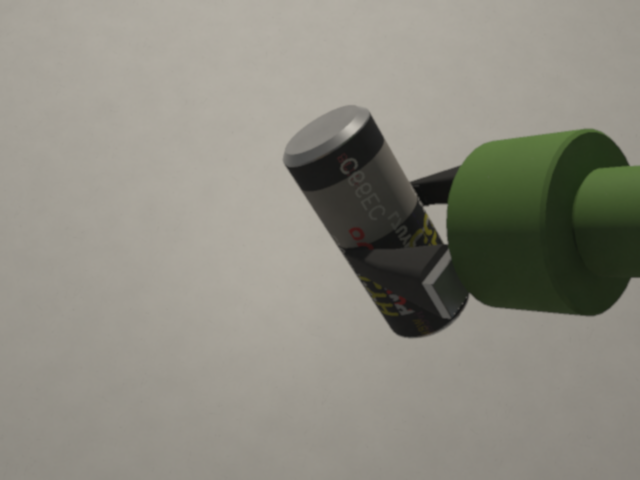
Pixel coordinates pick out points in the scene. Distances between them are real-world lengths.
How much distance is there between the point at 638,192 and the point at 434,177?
0.142 meters

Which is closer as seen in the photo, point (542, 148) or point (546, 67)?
point (542, 148)

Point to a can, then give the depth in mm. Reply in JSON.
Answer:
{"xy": [365, 203], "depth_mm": 361}

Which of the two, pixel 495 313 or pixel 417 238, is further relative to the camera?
pixel 495 313

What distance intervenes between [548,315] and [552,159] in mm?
1243

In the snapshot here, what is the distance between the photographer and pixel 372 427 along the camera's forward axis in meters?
1.322

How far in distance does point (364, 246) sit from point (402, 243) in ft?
0.067

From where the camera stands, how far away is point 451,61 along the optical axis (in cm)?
178.4

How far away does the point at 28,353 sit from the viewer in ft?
4.510

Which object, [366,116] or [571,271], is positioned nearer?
[571,271]

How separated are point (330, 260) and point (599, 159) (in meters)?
1.204

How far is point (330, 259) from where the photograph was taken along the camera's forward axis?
4.905 ft

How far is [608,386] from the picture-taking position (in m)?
1.374

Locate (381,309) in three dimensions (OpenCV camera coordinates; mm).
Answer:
(36, 40, 406)

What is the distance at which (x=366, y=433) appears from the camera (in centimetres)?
131.6

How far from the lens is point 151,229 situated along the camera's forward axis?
151.9 centimetres

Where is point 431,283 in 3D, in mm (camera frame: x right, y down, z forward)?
(49, 19, 304)

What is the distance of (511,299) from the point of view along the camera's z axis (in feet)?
0.992
